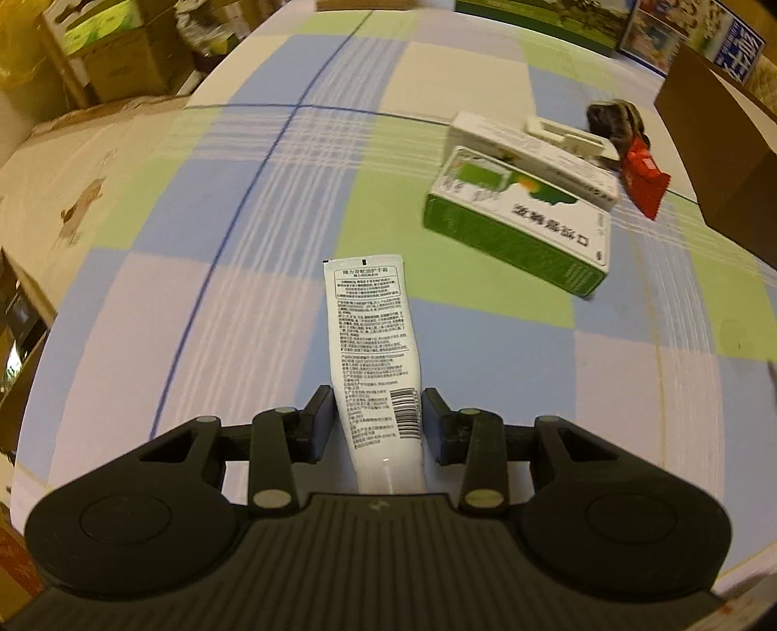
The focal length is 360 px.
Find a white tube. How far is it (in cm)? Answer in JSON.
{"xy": [374, 340], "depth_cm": 17.3}
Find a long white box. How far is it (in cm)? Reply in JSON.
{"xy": [534, 150], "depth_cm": 21.1}
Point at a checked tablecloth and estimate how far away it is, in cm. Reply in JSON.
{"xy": [194, 301], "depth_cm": 19.6}
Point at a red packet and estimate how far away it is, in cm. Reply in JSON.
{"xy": [643, 176], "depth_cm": 22.4}
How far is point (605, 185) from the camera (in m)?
0.20
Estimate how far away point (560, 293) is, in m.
0.20
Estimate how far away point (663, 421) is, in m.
0.17
